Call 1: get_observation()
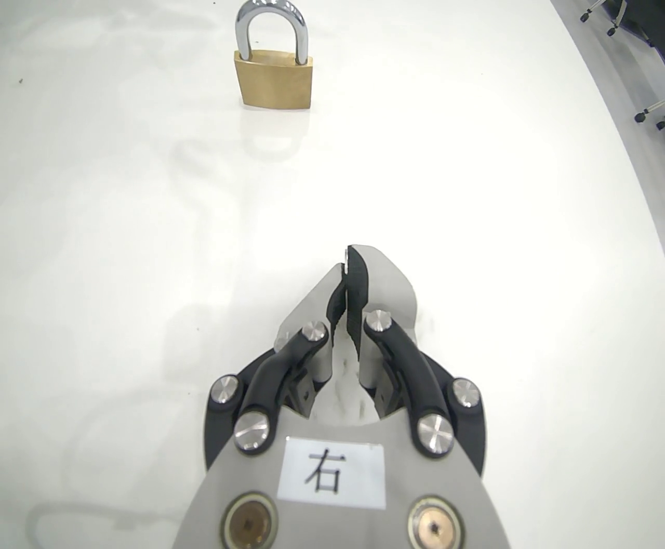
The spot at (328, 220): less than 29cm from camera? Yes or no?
Yes.
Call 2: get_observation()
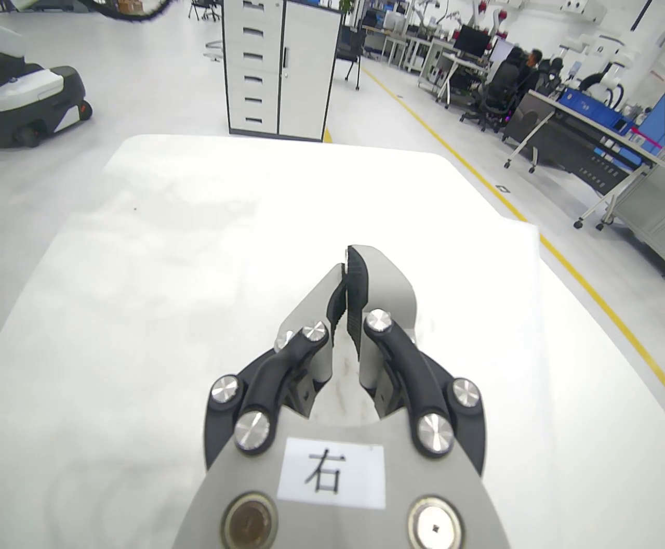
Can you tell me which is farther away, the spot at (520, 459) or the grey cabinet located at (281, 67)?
The grey cabinet located at (281, 67).
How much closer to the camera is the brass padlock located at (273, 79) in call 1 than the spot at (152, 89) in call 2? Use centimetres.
196.0cm.
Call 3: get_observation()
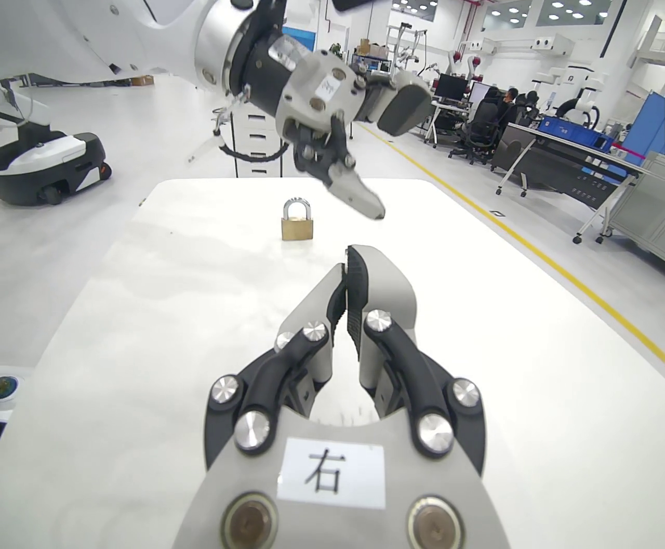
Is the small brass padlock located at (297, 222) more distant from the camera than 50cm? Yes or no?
No.
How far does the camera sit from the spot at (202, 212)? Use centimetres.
40.5cm.
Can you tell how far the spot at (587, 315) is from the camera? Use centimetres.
28.9cm.
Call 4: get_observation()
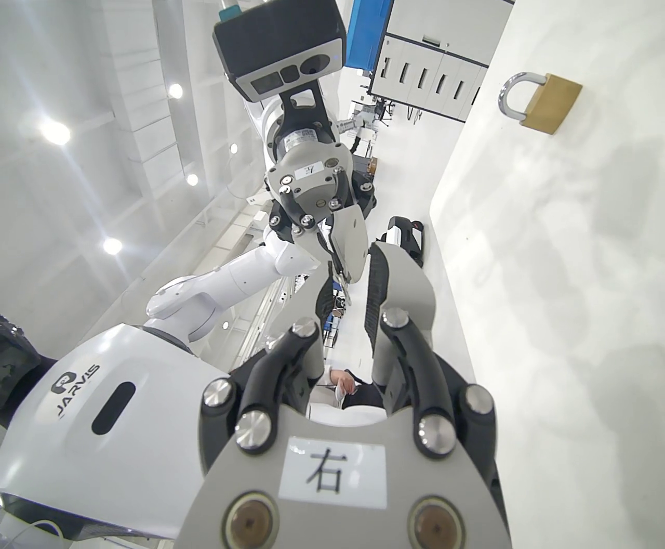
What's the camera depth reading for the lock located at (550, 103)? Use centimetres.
20.5cm.
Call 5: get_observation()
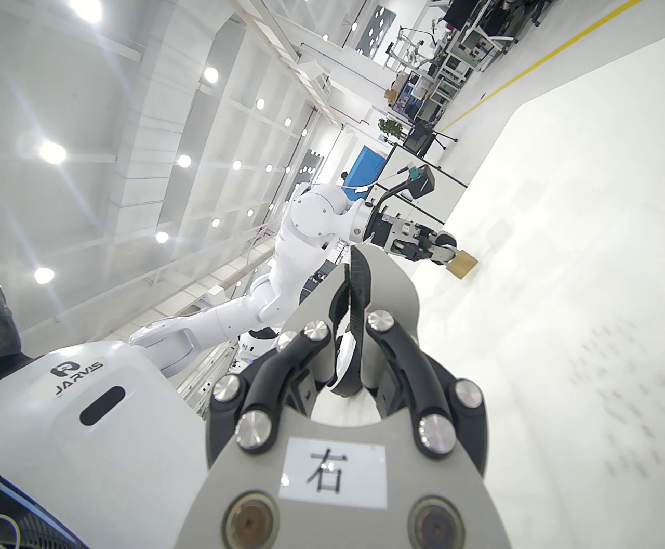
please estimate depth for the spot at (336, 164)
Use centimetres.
668.0cm.
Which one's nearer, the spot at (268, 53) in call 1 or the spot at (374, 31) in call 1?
The spot at (268, 53) in call 1.
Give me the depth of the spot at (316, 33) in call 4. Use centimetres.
12.1cm.
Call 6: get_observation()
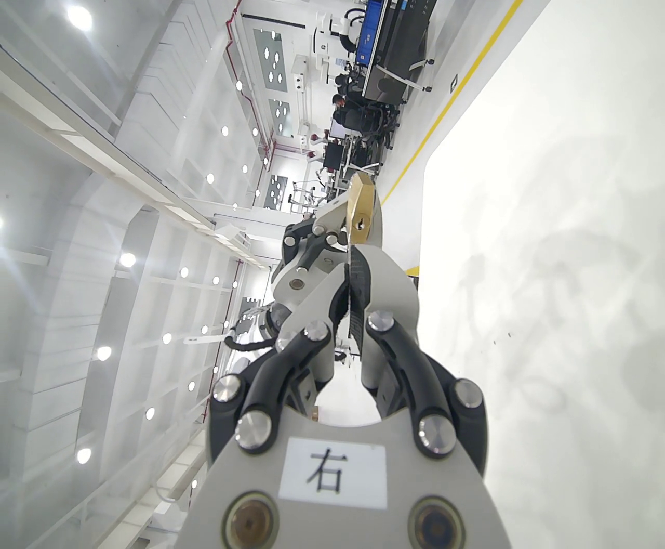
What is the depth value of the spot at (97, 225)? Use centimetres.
339.6cm.
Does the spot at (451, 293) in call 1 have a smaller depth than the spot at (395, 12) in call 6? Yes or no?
Yes.
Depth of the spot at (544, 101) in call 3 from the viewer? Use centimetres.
326.0cm.
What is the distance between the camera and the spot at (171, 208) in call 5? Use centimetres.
464.3cm.
